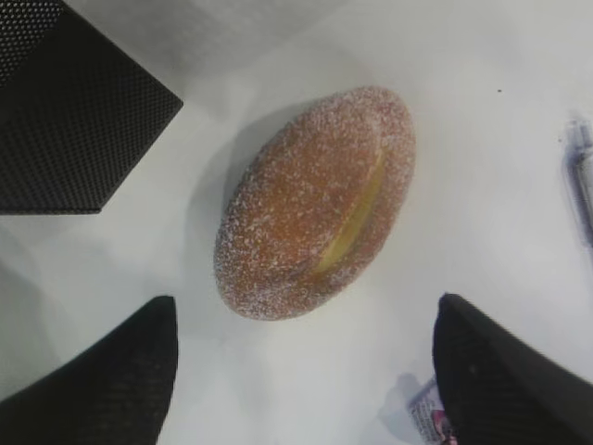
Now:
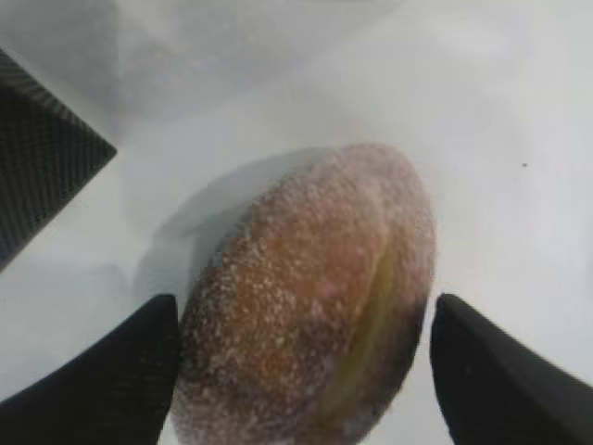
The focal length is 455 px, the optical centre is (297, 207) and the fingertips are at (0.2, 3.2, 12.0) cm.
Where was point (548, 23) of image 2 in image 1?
out of view
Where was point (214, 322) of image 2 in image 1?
[258, 196]
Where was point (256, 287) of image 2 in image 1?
[288, 177]
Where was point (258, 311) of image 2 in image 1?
[287, 193]
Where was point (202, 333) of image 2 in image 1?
[248, 203]
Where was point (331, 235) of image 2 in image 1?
[341, 148]
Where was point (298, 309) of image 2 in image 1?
[314, 195]
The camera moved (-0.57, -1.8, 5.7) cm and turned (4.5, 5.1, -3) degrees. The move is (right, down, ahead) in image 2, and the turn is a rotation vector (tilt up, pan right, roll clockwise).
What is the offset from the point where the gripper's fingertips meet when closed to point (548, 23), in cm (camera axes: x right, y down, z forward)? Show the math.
Same point in image 1: out of view, so can't triangulate
Estimated depth ≈ 18.1 cm
Right of the camera = (x - centre x) * depth / focal length = (548 - 297) * 18.1 / 455 = 10.0 cm
Down from the camera = (y - centre y) * depth / focal length = (23 - 207) * 18.1 / 455 = -7.3 cm
From the fingertips = (right, down, depth) - fingertips = (10.0, -7.3, 18.1) - (0.2, 3.2, 12.0) = (9.8, -10.5, 6.1) cm
If I closed now, would that point be between the fingertips? no
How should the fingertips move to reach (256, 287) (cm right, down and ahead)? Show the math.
Same point in image 1: (288, 177)
Lens distortion: small
With the camera's turn undone = (288, 177) rotated by (-4.5, -5.1, 3) degrees = (248, 211)
Parallax in y = 211 - 287 = -76 px
Pixels from centre = 211 - 207 = 4 px
Depth = (focal length * move down - pixels from centre * move ahead) / parallax = (455 * (-1.8) - 4 * 5.7) / (-76) = (-819 - 22.8) / (-76) = -841.8 / (-76) = 11.1 cm
Right of the camera = (x - centre x) * depth / focal length = (256 - 297) * 11.1 / 455 = -1.0 cm
Down from the camera = (y - centre y) * depth / focal length = (287 - 207) * 11.1 / 455 = 2.0 cm
From the fingertips = (right, down, depth) - fingertips = (-1.0, 2.0, 11.1) - (0.2, 3.2, 12.0) = (-1.2, -1.2, -0.9) cm
If I closed now, would that point be between the fingertips? maybe
